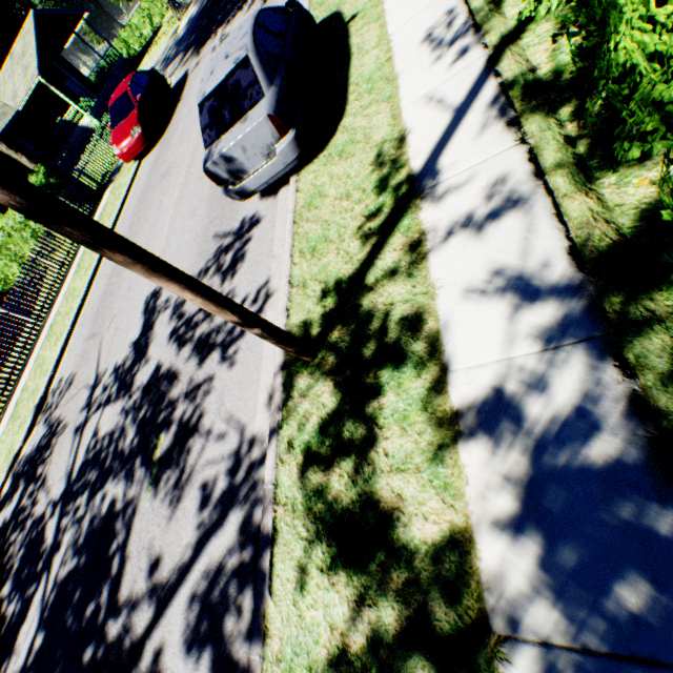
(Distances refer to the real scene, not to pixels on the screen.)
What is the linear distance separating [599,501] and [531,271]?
174 cm

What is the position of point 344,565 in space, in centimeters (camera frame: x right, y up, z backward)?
(7, -189, -278)

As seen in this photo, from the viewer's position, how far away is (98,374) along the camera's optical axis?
25.2 ft

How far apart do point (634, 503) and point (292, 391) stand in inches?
117

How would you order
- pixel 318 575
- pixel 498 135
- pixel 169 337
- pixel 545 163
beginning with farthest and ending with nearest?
pixel 169 337
pixel 498 135
pixel 545 163
pixel 318 575

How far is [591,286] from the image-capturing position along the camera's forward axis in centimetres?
254

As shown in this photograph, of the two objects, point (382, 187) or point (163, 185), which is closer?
point (382, 187)

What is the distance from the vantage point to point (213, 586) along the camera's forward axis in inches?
142

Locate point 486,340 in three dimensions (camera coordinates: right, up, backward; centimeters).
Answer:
(126, -3, -284)

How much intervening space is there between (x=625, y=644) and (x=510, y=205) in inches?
126

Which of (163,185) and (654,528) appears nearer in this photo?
(654,528)

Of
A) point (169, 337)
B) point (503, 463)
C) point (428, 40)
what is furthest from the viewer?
point (169, 337)

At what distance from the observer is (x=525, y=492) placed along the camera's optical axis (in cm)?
229

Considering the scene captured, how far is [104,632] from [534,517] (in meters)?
5.36

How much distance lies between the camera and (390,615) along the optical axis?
245 centimetres

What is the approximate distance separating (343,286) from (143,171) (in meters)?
13.1

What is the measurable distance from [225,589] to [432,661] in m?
2.25

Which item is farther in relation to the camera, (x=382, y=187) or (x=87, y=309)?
(x=87, y=309)

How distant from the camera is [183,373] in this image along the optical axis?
221 inches

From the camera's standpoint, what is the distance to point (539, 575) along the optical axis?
2.08 m

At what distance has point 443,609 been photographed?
229 centimetres

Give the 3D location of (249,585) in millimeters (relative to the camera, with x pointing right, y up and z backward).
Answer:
(-866, -2481, -3357)

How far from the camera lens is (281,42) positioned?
18.8 feet
